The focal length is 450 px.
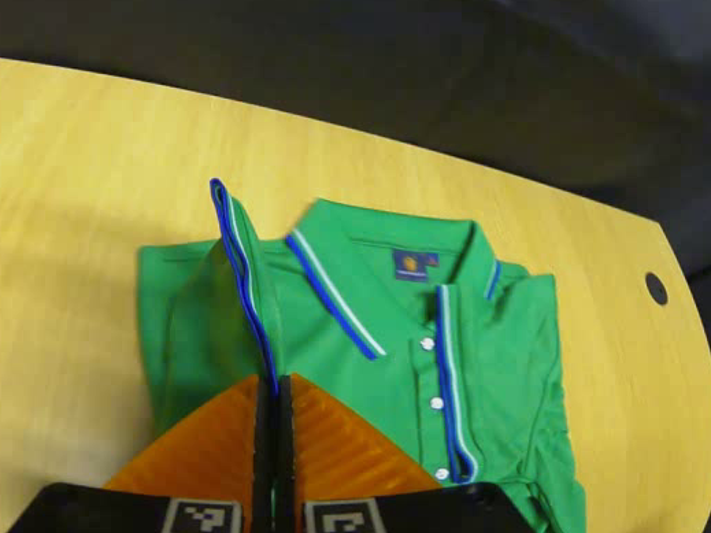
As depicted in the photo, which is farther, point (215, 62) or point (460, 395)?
point (215, 62)

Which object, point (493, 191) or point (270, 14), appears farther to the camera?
point (493, 191)

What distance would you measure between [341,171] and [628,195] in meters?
0.404

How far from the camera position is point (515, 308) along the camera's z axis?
304mm

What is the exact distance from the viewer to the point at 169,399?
18.4 cm

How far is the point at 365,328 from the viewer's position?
25.0 cm

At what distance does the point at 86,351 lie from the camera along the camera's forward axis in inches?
7.08

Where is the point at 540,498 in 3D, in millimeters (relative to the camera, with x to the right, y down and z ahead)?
(127, 175, 232)

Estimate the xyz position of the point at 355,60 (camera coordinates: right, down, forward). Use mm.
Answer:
(5, -170, 290)

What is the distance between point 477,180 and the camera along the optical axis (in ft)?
1.270

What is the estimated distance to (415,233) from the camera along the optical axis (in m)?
0.305

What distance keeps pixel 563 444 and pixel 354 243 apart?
0.727ft

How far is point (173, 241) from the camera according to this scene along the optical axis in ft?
0.763

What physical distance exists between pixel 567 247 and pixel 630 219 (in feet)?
0.648

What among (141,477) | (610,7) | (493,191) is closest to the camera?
(141,477)

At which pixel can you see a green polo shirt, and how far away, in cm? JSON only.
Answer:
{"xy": [465, 363], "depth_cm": 26.1}

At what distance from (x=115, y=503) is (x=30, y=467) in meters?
0.132

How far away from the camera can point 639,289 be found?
1.386 feet
